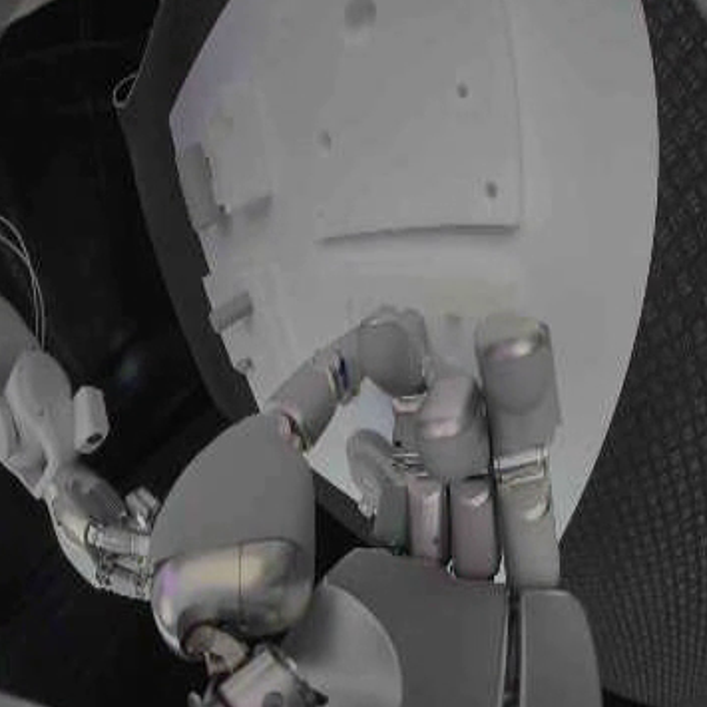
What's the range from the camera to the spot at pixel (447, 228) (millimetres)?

about 108 mm

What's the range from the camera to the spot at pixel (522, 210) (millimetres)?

about 84 mm

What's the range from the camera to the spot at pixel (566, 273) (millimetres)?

about 81 mm

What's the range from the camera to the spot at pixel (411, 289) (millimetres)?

about 125 mm

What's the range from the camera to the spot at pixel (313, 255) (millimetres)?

about 170 mm

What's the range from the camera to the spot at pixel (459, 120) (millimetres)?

about 80 mm

